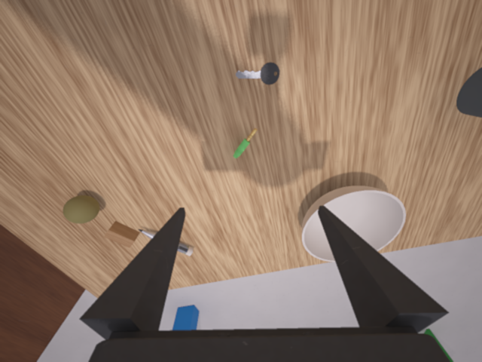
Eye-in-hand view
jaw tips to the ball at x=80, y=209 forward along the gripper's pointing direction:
0.07 m.
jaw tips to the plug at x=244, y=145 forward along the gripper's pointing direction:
0.10 m.
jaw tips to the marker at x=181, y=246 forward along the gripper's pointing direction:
0.09 m.
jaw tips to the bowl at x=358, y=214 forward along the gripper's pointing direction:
0.10 m.
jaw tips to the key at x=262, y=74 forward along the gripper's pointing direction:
0.11 m.
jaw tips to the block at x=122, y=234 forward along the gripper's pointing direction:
0.09 m.
